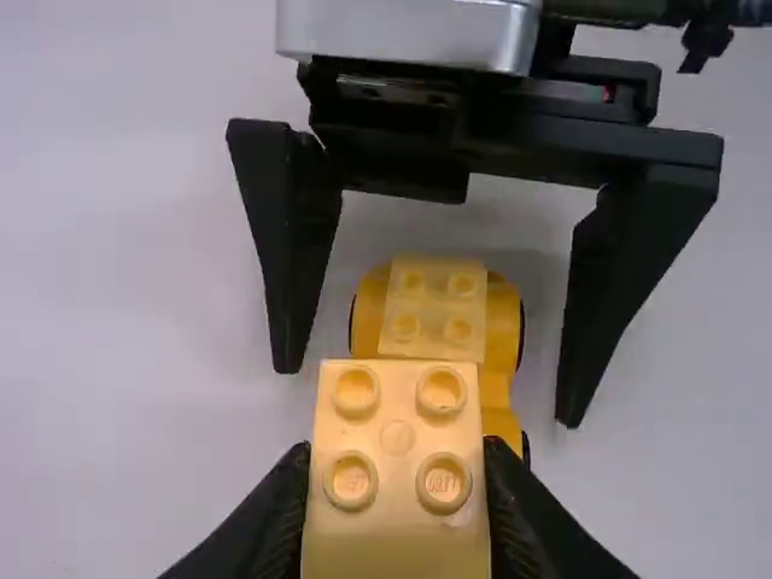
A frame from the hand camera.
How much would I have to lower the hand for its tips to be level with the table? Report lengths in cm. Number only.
6.8

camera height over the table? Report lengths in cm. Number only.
16.6

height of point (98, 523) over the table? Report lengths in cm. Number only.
0.0

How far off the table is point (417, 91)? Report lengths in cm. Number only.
8.7

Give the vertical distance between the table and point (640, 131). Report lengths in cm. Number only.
8.5

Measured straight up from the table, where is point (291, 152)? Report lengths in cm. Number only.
7.8

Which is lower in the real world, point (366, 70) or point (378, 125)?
point (378, 125)

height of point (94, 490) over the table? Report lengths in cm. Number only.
0.0

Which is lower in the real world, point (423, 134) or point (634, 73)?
point (423, 134)

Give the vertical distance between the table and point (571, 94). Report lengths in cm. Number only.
8.9

